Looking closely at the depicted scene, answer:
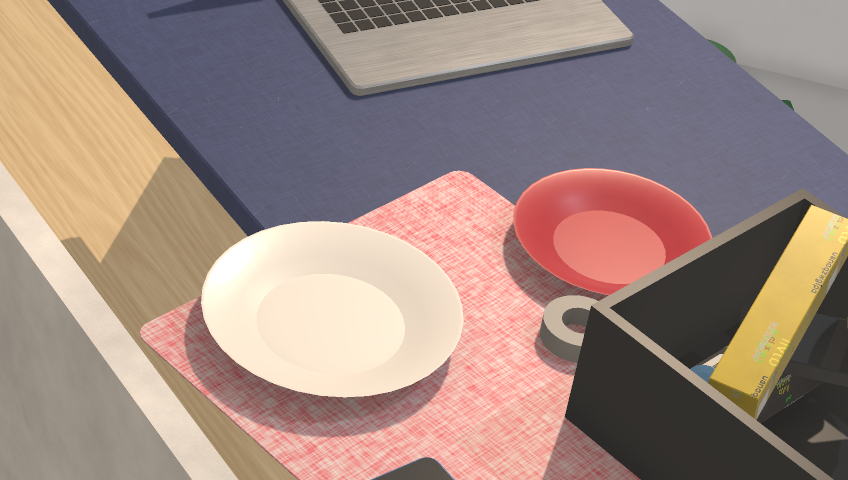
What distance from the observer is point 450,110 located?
1.855m

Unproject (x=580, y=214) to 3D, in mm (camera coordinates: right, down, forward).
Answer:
(141, -23, 1745)

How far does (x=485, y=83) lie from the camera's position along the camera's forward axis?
189.7 cm

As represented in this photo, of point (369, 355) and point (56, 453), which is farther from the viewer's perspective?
point (369, 355)

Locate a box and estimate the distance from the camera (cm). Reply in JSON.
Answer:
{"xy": [782, 311], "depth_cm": 147.4}

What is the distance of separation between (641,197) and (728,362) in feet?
1.128

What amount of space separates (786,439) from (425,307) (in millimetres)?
313

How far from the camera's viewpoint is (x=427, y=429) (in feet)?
4.974

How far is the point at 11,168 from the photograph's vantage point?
2980 mm

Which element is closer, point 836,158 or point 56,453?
point 56,453

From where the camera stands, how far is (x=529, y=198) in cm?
172.7

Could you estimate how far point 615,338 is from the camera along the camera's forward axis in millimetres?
1463

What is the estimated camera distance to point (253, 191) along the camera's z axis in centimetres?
172.2

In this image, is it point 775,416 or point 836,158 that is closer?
point 775,416

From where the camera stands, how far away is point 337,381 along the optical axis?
153.2 cm

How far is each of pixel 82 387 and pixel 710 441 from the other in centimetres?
55.7

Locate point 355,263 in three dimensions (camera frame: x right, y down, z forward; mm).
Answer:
(-58, 20, 1646)

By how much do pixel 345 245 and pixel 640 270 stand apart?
0.857 ft
